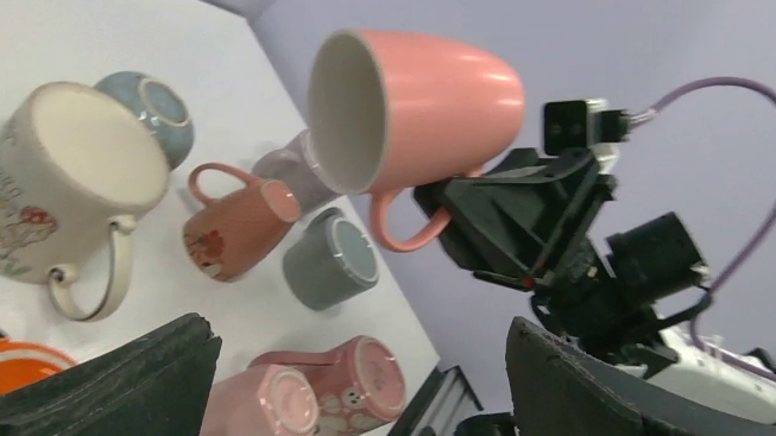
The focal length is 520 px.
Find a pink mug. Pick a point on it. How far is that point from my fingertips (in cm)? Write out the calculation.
Where the fingertips would meet: pixel (357, 323), depth ≈ 14.9 cm
Pink mug: pixel (414, 94), depth ≈ 23.8 cm
Forward = object depth - fingertip depth = 23.8 - 14.9 = 8.9 cm
Right of the fingertips ≈ 2.3 cm
Down from the fingertips ≈ -9.6 cm
Straight-line distance = √(forward² + right² + down²) = √(8.9² + 2.3² + (-9.6)²) = 13.3 cm
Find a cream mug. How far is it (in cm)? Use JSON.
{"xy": [57, 188], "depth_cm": 31.2}
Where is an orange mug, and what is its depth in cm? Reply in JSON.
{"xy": [8, 364], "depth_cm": 25.8}
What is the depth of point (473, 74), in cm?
26.1
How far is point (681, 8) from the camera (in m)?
0.73
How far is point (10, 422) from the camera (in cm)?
7.1
